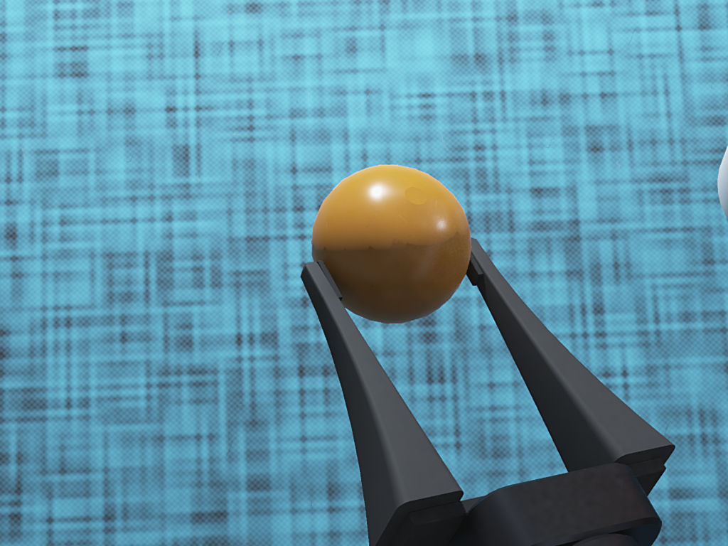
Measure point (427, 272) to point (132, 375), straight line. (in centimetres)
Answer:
22.3 centimetres
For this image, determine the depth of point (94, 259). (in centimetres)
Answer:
116.4 centimetres
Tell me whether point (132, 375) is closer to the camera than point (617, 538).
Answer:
no
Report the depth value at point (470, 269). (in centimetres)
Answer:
100.5 centimetres
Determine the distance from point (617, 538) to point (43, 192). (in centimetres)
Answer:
38.3 centimetres
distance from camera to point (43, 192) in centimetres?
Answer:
117.5 centimetres
